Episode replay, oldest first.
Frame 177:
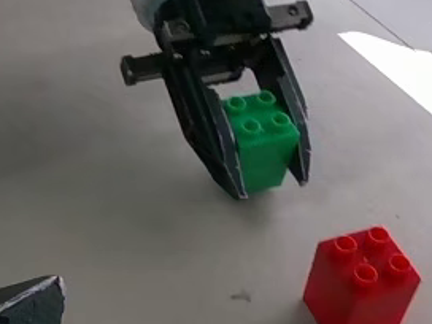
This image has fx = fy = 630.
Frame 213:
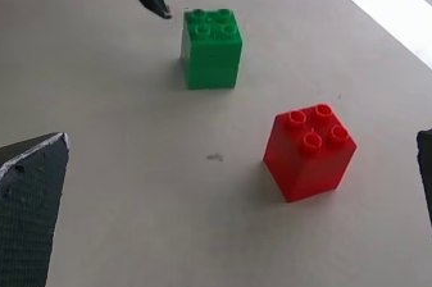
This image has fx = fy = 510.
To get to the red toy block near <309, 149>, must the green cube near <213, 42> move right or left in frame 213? Right
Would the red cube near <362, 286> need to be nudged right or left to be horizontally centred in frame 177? Left
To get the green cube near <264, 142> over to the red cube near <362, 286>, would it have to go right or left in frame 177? Right
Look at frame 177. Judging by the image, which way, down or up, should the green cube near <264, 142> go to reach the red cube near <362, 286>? Down
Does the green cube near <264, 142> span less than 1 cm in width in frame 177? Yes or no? No
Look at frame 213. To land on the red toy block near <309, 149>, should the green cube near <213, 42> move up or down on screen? Down
